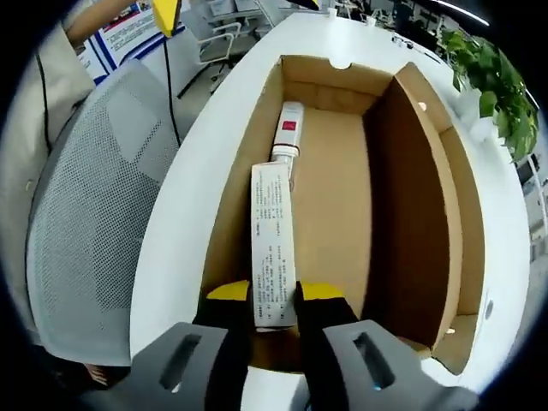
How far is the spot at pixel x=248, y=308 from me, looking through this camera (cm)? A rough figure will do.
The spot at pixel x=248, y=308 sits about 8 cm away.
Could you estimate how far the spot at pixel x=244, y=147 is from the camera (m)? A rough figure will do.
Depth: 0.12 m.
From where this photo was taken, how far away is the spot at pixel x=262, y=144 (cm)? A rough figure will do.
I'd estimate 16 cm.
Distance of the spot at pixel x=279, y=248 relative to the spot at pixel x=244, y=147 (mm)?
Somewhere around 72 mm.
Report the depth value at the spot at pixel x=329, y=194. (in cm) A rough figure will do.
That's 19 cm.
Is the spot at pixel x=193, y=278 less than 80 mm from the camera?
no
